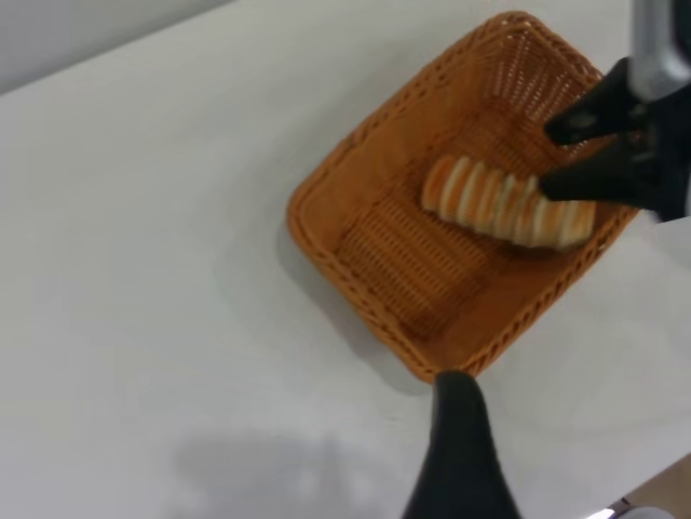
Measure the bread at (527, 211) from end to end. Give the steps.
Real size ≈ 14.7 cm
Opposite edges: (427, 179), (590, 231)
Size in the image = √((590 - 427)² + (231 - 179)²) = 171 px
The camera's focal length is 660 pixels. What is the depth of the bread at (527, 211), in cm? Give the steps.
Distance from the camera = focal length · real size / size in the image = 660 · 14.7 / 171 = 56.7 cm
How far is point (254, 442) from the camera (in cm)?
55.7
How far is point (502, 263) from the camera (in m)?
0.604
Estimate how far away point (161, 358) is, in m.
0.566
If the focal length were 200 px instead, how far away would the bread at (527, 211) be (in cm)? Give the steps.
Distance from the camera = focal length · real size / size in the image = 200 · 14.7 / 171 = 17.2 cm
